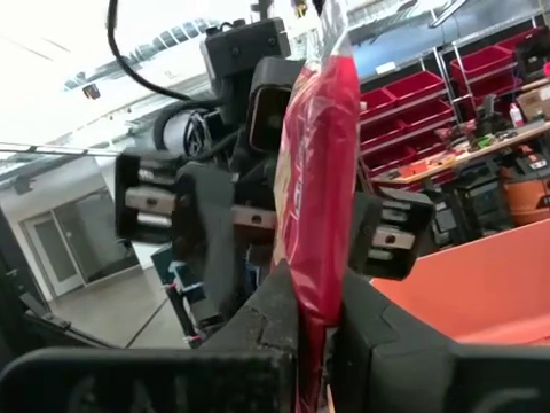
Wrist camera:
Operator: I'd like the distance from the camera to the surface at 53,162.
Robot: 4.23 meters
Operator: Need depth of the surface at 277,376 from the camera.
Robot: 0.04 meters
Operator: Quick one: depth of the surface at 447,174?
Robot: 2.68 meters
Operator: i need the depth for the surface at 417,108
Robot: 3.67 meters
